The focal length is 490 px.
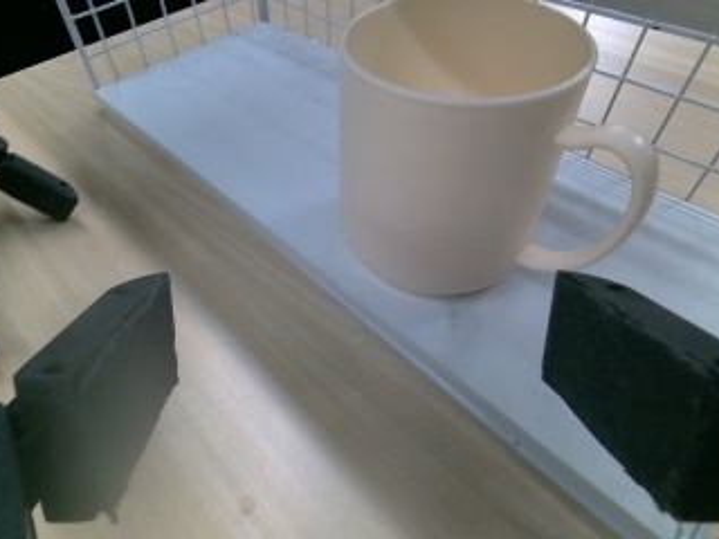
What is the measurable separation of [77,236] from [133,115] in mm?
98

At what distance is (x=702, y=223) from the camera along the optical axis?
23.8 cm

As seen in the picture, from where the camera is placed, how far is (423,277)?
195 mm

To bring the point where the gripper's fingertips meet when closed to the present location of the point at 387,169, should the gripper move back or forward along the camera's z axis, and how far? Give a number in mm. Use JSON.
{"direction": "forward", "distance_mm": 52}

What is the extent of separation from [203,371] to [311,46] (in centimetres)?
27.1

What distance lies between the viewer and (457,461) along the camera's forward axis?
0.584 ft

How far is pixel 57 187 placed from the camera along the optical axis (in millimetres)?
244

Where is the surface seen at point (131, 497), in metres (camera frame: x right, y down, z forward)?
(-0.081, 0.081, 0.167)

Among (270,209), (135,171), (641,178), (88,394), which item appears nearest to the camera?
(88,394)

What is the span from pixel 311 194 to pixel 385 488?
0.473ft

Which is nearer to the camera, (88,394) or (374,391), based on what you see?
(88,394)

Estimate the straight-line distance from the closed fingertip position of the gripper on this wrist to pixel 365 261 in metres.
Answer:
0.100

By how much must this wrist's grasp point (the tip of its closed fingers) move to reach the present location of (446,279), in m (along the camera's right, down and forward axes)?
(0.035, -0.002, 0.082)

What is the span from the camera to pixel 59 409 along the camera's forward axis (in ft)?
0.198

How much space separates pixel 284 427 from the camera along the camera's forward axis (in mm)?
185

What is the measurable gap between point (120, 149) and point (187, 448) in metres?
0.215

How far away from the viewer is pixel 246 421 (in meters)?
0.186

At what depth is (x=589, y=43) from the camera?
157mm

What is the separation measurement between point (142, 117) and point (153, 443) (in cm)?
21.4

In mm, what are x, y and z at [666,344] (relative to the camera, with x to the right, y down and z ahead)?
(44, 11, 74)

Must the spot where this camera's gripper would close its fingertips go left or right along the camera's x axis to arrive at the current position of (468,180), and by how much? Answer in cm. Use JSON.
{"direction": "right", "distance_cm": 3.5}

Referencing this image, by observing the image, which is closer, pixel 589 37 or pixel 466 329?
pixel 589 37

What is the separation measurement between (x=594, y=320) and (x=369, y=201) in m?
0.107

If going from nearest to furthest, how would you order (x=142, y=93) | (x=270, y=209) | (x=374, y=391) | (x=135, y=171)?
(x=374, y=391) → (x=270, y=209) → (x=135, y=171) → (x=142, y=93)

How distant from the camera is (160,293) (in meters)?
0.087

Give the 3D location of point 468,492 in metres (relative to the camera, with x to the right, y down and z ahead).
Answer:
(0.037, 0.077, 0.171)
